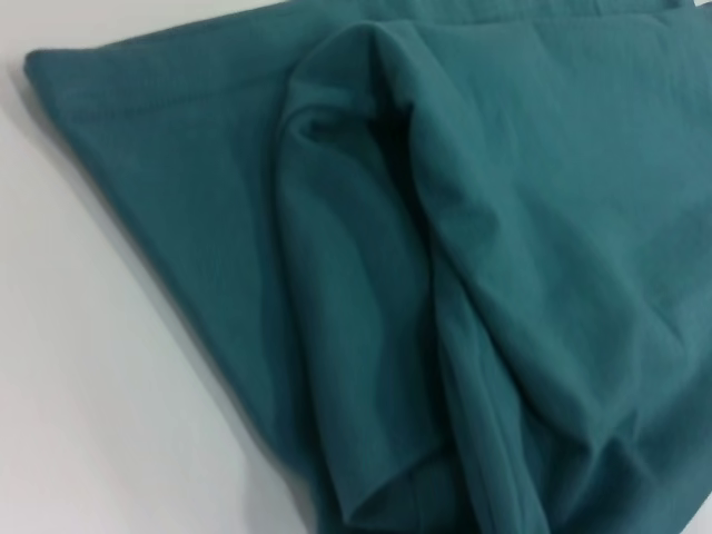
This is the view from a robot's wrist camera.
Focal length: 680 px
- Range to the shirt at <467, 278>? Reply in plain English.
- Looks like 23.3 centimeters.
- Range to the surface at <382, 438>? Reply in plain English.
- Looks like 20.7 centimeters.
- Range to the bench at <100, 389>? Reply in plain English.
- Looks like 17.7 centimeters.
